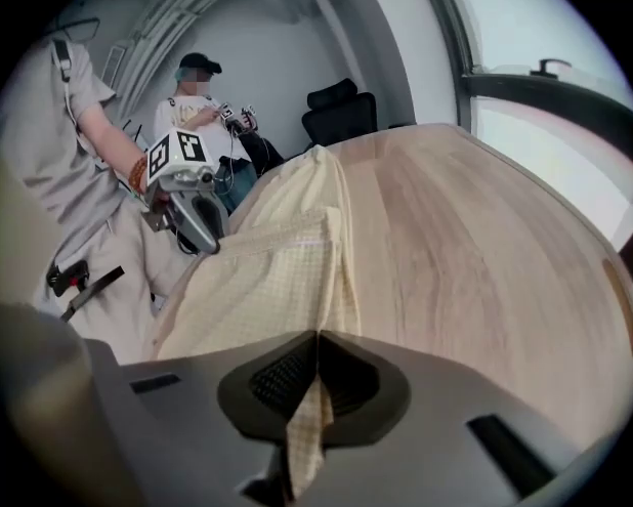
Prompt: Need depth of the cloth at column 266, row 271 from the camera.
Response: 0.163 meters

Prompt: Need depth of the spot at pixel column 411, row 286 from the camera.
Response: 0.112 meters

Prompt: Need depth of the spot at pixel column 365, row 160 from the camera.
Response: 0.313 meters

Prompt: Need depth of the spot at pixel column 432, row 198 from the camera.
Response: 0.161 meters

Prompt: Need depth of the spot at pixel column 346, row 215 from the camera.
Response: 0.193 meters

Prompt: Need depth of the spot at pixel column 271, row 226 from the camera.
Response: 0.209 meters

